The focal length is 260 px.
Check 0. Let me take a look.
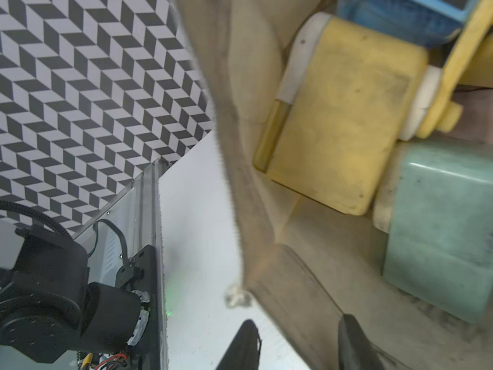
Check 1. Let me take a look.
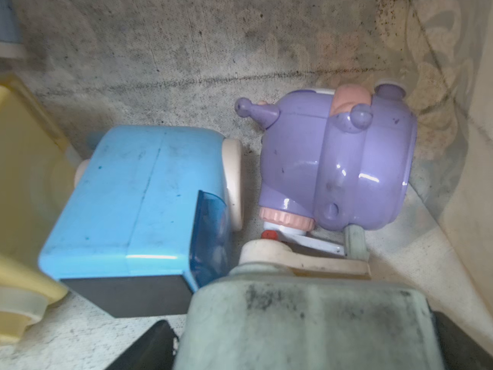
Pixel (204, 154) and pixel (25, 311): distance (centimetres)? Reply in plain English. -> It's about 9.8cm.
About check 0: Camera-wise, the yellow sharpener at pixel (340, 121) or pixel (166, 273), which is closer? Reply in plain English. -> The yellow sharpener at pixel (340, 121) sits closer.
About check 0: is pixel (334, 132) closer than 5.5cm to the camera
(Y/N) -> N
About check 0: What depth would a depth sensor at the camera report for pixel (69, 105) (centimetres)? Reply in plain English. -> It's 48.5cm away.
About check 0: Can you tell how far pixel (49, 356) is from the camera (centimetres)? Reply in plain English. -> 27.5cm.
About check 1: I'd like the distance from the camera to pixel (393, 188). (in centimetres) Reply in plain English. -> Somewhere near 11.3cm.
